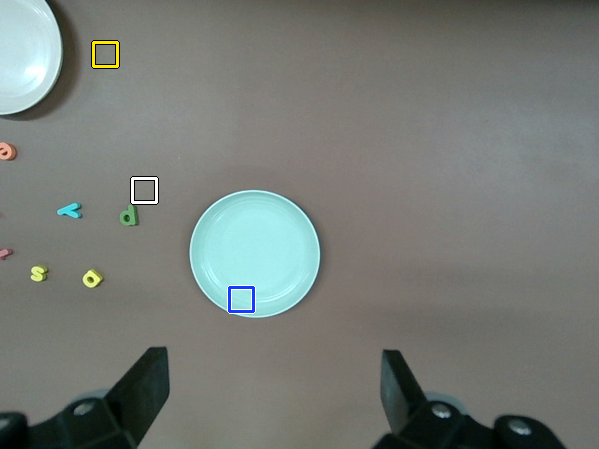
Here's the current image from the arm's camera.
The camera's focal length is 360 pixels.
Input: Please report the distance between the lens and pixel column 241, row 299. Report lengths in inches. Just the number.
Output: 22.8
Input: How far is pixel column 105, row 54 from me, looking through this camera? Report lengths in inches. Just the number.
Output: 21.1
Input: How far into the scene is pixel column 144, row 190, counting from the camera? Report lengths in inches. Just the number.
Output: 22.3
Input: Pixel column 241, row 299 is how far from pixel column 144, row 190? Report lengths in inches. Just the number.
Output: 9.0
